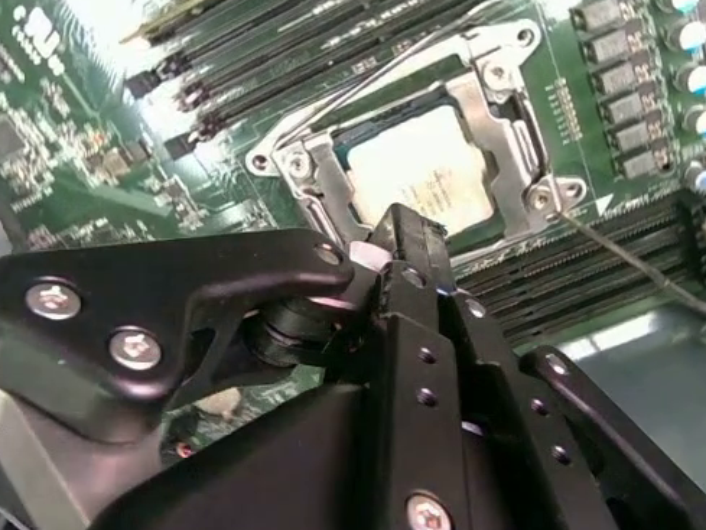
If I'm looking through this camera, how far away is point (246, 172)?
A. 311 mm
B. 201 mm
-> B
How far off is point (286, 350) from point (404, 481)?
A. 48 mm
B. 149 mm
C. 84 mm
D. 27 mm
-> A
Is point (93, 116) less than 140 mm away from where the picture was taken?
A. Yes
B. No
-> B
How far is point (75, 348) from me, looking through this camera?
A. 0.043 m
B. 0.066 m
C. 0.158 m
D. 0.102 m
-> B
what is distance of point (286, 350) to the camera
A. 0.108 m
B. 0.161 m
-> A
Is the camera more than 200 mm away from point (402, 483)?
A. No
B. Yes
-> A
